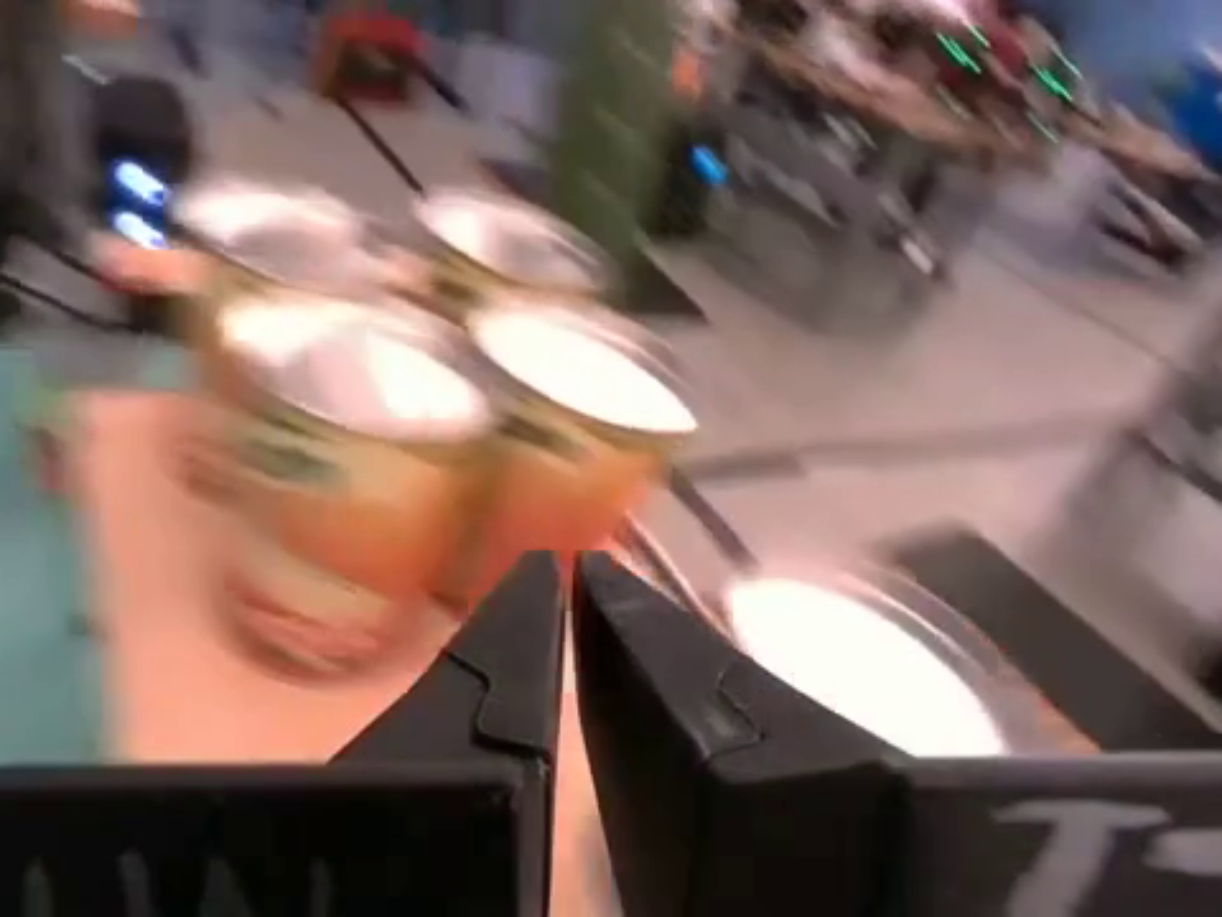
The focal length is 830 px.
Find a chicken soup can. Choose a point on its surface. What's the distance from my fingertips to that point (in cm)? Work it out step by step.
Where the fingertips would meet: at (584, 593), depth ≈ 10.9 cm
Chicken soup can: at (360, 431), depth ≈ 19.8 cm
Ahead = object depth - fingertip depth = 19.8 - 10.9 = 8.9 cm
Right of the fingertips ≈ -4.5 cm
Down from the fingertips ≈ -2.3 cm
Distance = sqrt(ahead^2 + right^2 + down^2) = sqrt(8.9^2 + (-4.5)^2 + (-2.3)^2) = 10.2 cm
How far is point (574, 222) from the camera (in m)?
0.427
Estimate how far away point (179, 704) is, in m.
0.234
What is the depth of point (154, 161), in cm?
190.8
